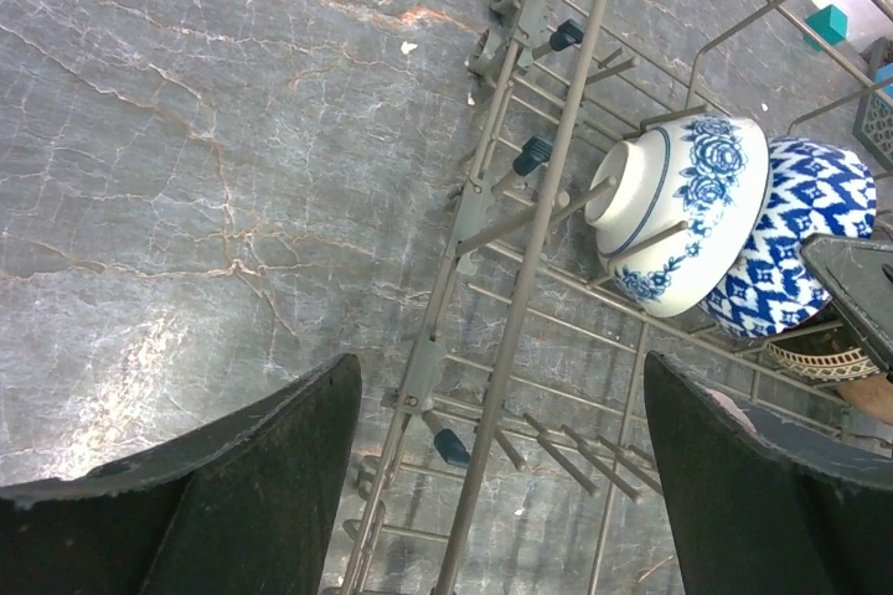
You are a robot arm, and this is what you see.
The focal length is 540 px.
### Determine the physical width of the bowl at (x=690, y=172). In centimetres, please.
10.2

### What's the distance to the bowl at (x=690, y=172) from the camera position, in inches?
10.1

